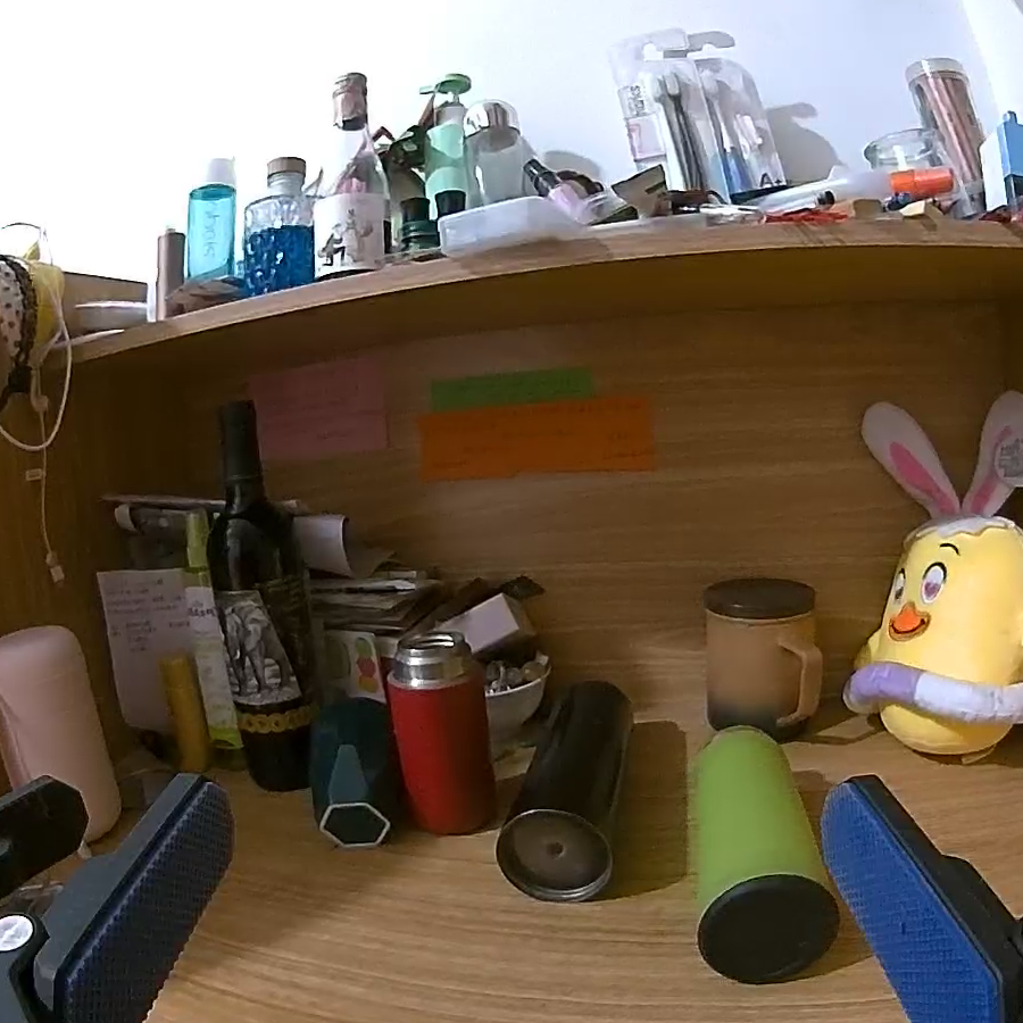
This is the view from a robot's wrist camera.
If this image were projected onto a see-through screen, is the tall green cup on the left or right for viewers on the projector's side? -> right
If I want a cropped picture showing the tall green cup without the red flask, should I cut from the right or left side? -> left
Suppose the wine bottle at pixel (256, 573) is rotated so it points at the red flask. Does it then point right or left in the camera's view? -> right
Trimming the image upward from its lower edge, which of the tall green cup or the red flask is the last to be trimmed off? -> the red flask
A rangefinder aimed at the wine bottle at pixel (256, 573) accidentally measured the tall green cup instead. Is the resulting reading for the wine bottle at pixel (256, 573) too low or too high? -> too low
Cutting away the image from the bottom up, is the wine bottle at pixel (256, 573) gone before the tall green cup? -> no
